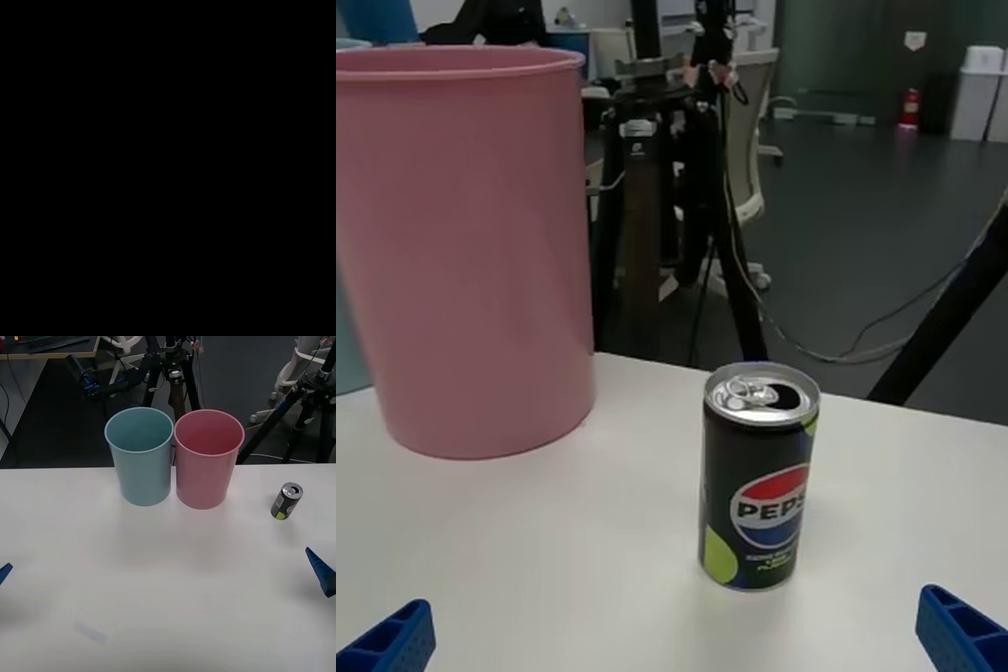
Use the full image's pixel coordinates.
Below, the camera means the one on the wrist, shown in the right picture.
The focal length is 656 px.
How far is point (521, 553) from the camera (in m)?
0.349
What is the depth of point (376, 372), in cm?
40.4
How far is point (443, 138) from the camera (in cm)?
30.5
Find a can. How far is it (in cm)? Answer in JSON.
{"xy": [761, 478], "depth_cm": 28.7}
